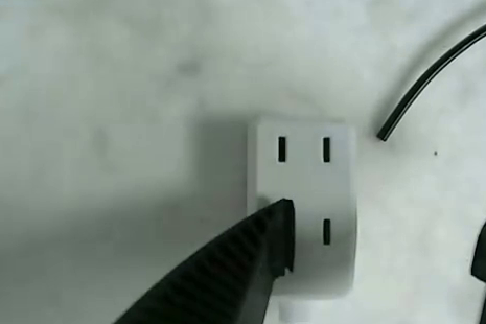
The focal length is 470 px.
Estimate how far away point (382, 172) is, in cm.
15.8
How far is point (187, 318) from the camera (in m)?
0.088
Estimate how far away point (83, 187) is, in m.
0.131
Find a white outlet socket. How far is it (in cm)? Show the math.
Position in the image: (308, 180)
Edge pixels: (301, 120), (301, 298)
Span in the image = 298 - 120 = 178 px
True span ≈ 5.1 cm
Depth = focal length × true span / span in the image = 470 × 5.1 / 178 = 13.5 cm
